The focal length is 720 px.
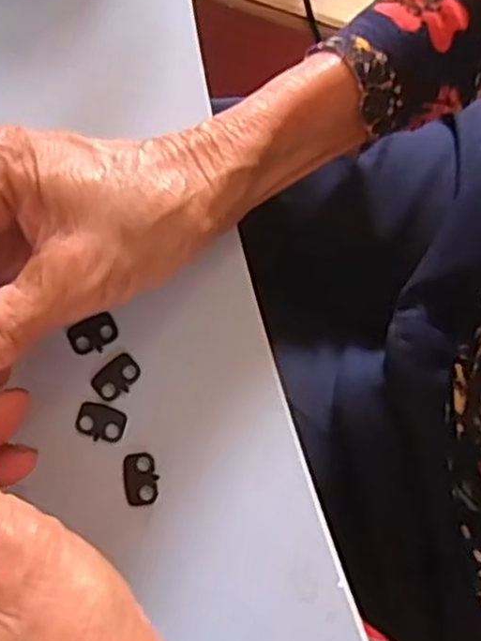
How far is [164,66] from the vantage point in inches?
11.78

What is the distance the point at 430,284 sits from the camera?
0.413 meters

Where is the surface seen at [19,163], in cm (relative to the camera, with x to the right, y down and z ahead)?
(-7.0, -5.0, 21.8)

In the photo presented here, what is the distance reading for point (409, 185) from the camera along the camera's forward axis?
420 millimetres

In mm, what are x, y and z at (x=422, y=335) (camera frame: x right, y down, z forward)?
(100, 6, 417)

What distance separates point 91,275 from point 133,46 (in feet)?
0.423

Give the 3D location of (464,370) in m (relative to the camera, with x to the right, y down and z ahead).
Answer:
(0.114, 0.023, 0.389)

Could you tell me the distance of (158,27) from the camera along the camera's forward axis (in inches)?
11.51

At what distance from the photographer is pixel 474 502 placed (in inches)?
14.85

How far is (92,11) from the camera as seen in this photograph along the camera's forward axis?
284 millimetres

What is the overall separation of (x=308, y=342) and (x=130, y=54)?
0.216 metres

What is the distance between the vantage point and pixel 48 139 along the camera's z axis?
0.228 metres

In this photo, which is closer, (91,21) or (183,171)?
(183,171)

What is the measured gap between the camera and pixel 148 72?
0.980 feet

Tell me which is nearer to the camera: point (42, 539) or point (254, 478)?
point (42, 539)

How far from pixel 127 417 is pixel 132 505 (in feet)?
0.102

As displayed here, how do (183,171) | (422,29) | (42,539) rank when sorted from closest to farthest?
(42,539)
(183,171)
(422,29)

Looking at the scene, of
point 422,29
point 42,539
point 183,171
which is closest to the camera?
point 42,539

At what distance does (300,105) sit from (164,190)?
65 mm

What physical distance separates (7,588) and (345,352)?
291 mm

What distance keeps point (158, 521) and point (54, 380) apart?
0.064 metres

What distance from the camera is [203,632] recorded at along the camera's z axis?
278 mm
